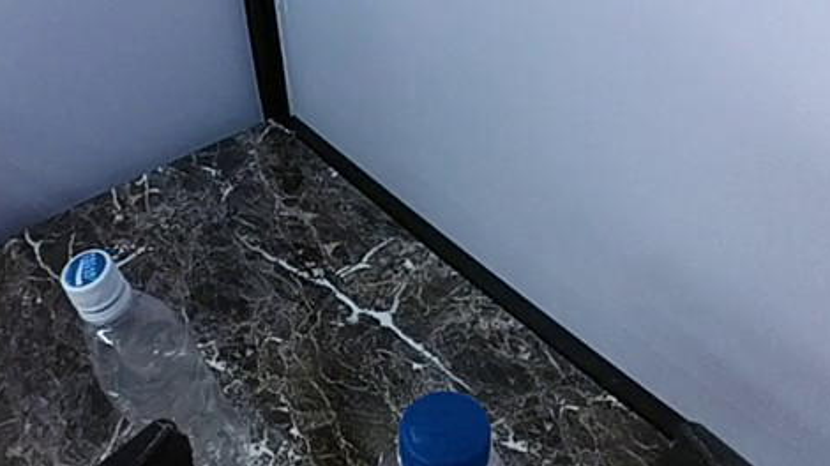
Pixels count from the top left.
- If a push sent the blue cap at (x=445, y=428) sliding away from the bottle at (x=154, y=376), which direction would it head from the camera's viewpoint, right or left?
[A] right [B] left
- A
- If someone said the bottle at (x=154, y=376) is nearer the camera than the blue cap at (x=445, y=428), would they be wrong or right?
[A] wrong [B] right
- A
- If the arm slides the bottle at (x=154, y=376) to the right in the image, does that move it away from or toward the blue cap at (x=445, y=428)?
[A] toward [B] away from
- A
